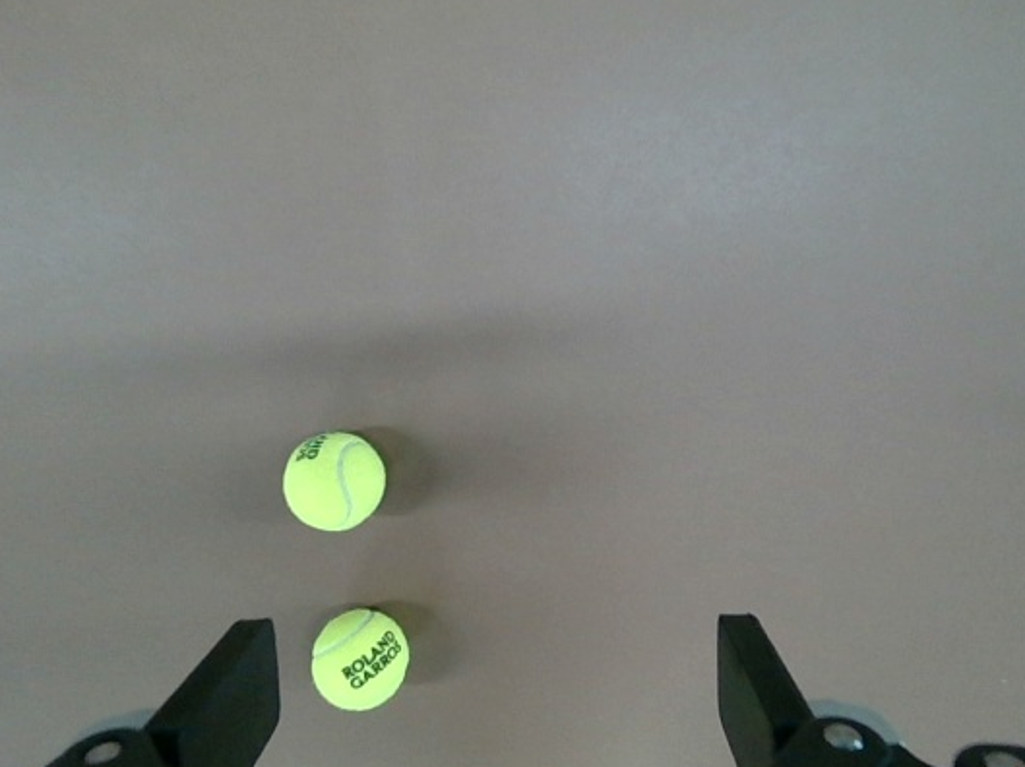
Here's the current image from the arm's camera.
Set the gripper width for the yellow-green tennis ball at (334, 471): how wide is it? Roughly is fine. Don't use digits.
Sixty-five millimetres

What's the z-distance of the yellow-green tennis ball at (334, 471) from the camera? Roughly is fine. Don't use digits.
Four hundred eighty-seven millimetres

